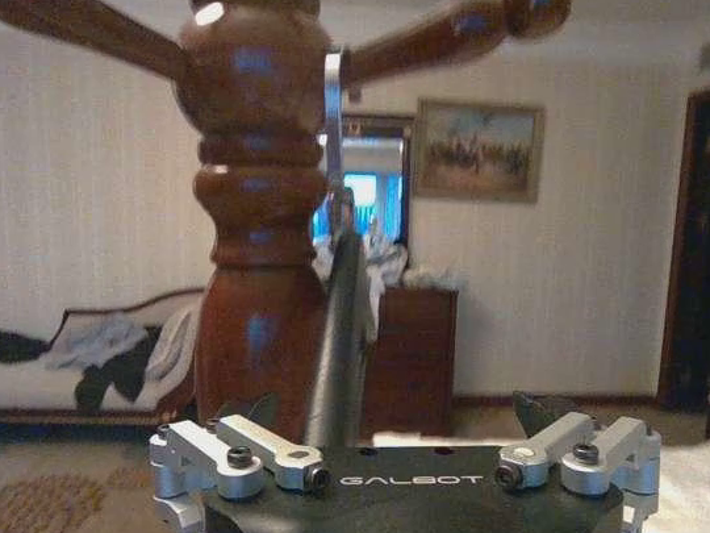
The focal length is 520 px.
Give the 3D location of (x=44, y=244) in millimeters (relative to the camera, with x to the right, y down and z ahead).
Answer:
(-1924, -137, 3241)

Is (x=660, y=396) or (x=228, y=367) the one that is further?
(x=660, y=396)

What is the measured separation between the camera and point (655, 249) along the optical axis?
135.71 inches

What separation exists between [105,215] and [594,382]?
3.403 meters

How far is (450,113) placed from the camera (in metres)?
3.281

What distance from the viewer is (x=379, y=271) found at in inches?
112.88

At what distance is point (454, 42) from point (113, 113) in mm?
3392

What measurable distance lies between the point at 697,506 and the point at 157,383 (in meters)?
2.350

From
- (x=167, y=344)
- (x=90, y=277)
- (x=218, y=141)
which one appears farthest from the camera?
(x=90, y=277)

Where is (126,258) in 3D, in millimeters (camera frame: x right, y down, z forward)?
(-1428, -47, 3276)

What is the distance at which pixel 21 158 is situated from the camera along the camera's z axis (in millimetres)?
3187

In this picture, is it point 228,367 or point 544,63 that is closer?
point 228,367

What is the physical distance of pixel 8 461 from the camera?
2.601 metres

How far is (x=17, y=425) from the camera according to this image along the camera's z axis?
2.993 meters

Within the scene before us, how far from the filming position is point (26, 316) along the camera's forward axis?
327.0 cm

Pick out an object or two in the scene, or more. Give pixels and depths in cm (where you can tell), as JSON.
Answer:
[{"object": "wooden coat stand", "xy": [254, 224], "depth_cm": 27.4}, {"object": "thin dark clothes hanger", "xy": [341, 317]}]

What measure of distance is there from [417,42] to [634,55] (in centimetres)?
373.6

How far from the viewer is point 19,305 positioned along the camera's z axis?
326.3cm
